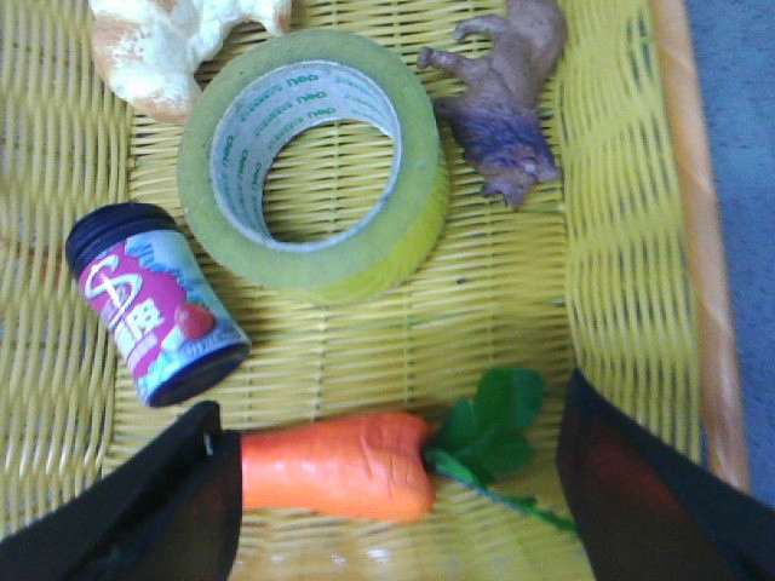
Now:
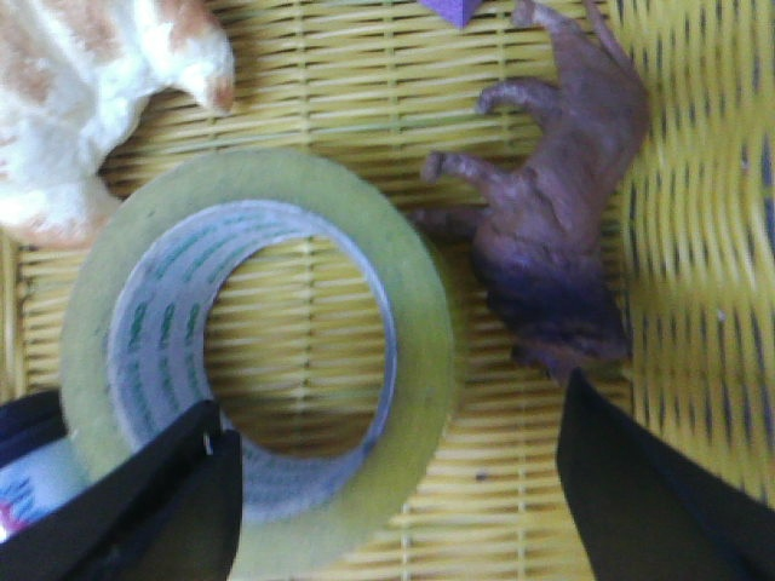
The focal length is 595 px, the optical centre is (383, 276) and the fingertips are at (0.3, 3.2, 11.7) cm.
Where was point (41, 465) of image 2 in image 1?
[159, 239]
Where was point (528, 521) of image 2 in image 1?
[495, 306]
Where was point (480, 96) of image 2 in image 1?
[456, 28]
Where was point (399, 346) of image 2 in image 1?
[402, 137]
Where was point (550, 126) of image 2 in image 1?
[501, 37]
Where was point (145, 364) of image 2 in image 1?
[230, 180]
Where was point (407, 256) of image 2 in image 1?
[407, 84]
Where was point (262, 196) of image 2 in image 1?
[314, 57]
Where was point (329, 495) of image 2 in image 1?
[357, 230]
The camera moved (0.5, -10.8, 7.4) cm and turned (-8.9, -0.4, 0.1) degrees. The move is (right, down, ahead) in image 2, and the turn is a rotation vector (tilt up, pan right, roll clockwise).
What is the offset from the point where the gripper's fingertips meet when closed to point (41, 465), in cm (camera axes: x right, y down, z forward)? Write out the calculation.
Same point in image 1: (159, 239)
Lens distortion: small
Without the rotation = (159, 239) rotated by (8.9, 0.4, -0.1) degrees = (159, 145)
Shift in y = 145 - 465 = -320 px
Pixels from centre = 145 - 276 = -131 px
Depth = (focal length · move down - pixels from centre · move ahead) / shift = (595 · (-10.8) - (-131) · 7.4) / (-320) = (-6426 - (-969.4)) / (-320) = -5456.6 / (-320) = 17.1 cm
Right of the camera = (x - centre x) · depth / focal length = (41 - 383) · 17.1 / 595 = -9.8 cm
Down from the camera = (y - centre y) · depth / focal length = (465 - 276) · 17.1 / 595 = 5.4 cm
Offset = (right, down, depth) - fingertips = (-9.8, 5.4, 17.1) - (0.3, 3.2, 11.7) = (-10.1, 2.2, 5.4) cm
Between the fingers? no
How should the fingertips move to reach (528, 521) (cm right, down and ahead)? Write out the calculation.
Same point in image 1: (495, 306)
Lens distortion: small
Without the rotation = (495, 306) rotated by (8.9, 0.4, -0.1) degrees = (500, 213)
Shift in y = 213 - 521 = -308 px
Pixels from centre = 213 - 276 = -63 px
Depth = (focal length · move down - pixels from centre · move ahead) / shift = (595 · (-10.8) - (-63) · 7.4) / (-308) = (-6426 - (-466.2)) / (-308) = -5959.8 / (-308) = 19.4 cm
Right of the camera = (x - centre x) · depth / focal length = (528 - 383) · 19.4 / 595 = 4.7 cm
Down from the camera = (y - centre y) · depth / focal length = (521 - 276) · 19.4 / 595 = 8.0 cm
Offset = (right, down, depth) - fingertips = (4.7, 8.0, 19.4) - (0.3, 3.2, 11.7) = (4.4, 4.8, 7.7) cm
Between the fingers? no
